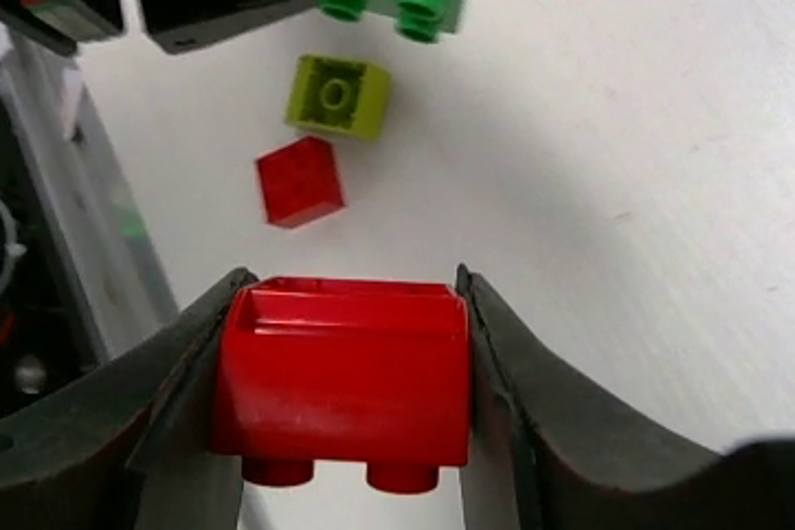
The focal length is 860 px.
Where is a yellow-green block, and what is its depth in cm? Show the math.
Position in the image: (337, 93)
Edge pixels: (293, 88), (386, 104)
Apparent span = √((386 - 293)² + (104 - 88)²) = 94 px
True span ≈ 4.3 cm
Distance = focal length · true span / apparent span = 860 · 4.3 / 94 = 39.3 cm
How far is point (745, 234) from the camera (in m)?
0.305
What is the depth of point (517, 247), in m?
0.346
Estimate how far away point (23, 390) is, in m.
0.455
